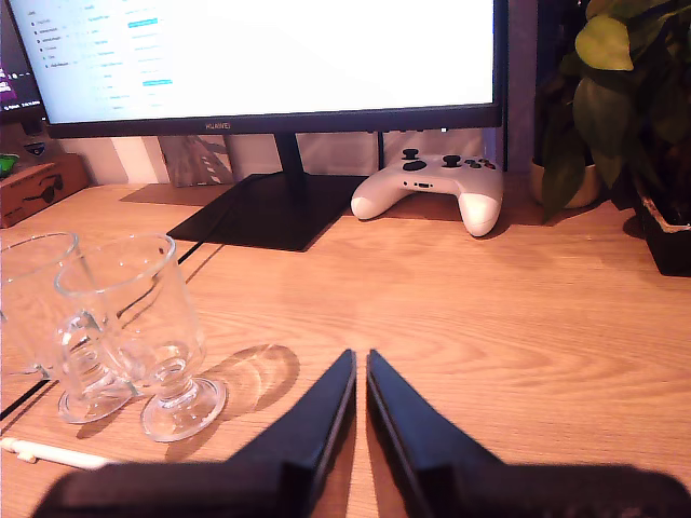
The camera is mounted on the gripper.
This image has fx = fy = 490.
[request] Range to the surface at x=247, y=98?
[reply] 45.9 cm
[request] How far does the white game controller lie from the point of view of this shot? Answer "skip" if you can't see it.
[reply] 47.7 cm
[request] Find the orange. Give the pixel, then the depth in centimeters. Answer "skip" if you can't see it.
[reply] skip
